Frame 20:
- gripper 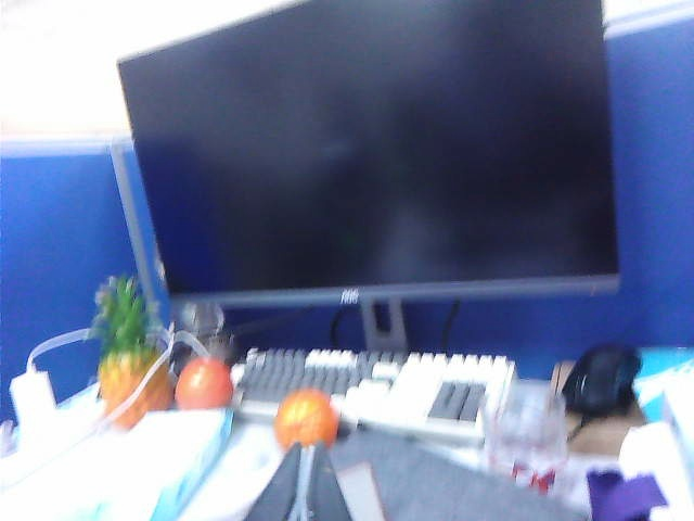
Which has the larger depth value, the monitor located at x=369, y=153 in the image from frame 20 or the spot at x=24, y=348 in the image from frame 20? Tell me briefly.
The spot at x=24, y=348 in the image from frame 20 is the farther one.
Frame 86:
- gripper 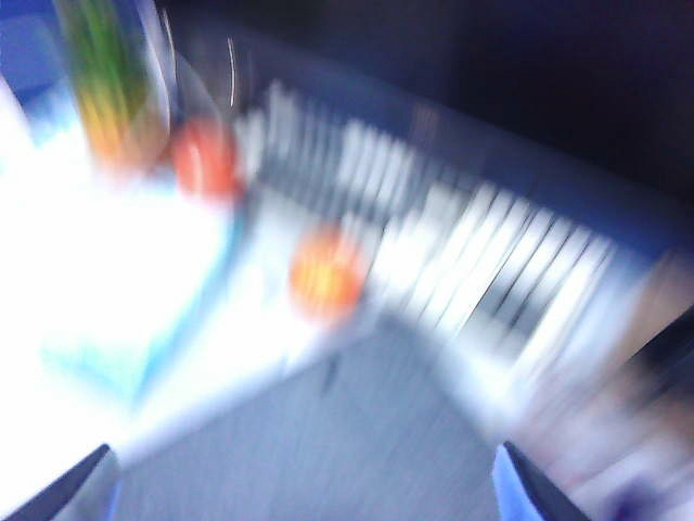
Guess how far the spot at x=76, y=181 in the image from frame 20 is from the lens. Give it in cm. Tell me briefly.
Estimated at 88.1 centimetres.
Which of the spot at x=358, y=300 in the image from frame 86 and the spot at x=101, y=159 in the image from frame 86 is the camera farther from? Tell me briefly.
Looks like the spot at x=101, y=159 in the image from frame 86.
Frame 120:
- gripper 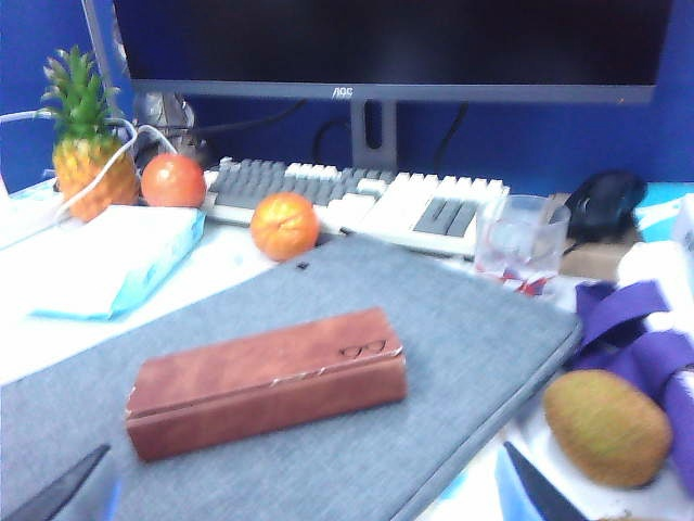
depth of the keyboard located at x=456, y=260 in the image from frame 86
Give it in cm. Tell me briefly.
53.8 centimetres or so.
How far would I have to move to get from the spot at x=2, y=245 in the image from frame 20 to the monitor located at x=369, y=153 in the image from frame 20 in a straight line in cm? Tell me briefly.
Roughly 58.9 centimetres.
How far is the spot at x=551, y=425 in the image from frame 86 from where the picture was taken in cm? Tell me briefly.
The spot at x=551, y=425 in the image from frame 86 sits about 43.7 centimetres away.
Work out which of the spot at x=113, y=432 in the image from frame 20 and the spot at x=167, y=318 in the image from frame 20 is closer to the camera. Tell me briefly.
The spot at x=113, y=432 in the image from frame 20 is closer.
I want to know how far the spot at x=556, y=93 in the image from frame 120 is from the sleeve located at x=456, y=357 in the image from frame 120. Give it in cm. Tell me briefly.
About 29.4 centimetres apart.
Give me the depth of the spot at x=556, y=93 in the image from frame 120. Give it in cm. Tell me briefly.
Estimated at 47.8 centimetres.
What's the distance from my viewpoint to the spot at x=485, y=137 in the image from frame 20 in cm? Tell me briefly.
I'd estimate 52.6 centimetres.
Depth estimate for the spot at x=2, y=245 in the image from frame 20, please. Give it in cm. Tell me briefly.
Somewhere near 75.4 centimetres.
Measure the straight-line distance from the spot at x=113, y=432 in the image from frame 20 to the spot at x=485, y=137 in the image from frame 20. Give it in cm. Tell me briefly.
approx 67.0 centimetres
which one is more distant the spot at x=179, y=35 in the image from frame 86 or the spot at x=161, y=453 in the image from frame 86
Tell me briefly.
The spot at x=179, y=35 in the image from frame 86 is the farther one.
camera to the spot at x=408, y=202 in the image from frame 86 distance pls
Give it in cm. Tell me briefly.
It's about 58.2 centimetres away.
